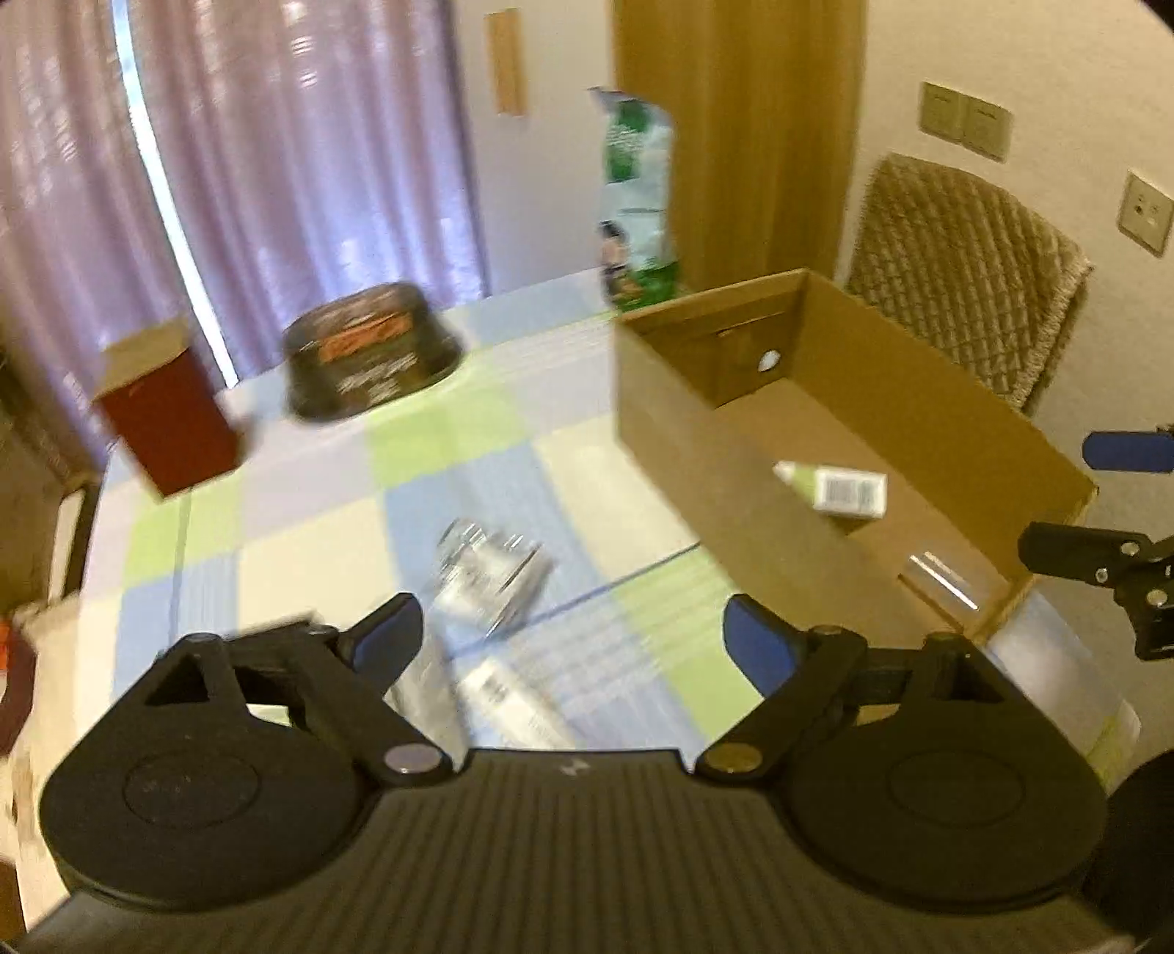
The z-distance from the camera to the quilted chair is six hundred forty-nine millimetres.
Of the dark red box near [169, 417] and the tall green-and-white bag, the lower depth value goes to the dark red box.
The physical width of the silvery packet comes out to seventy-nine millimetres.
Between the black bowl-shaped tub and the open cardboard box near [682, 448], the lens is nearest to the open cardboard box.
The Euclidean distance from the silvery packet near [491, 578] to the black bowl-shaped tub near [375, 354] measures two hundred eighty-three millimetres.
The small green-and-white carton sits two hundred eighty-nine millimetres from the camera.
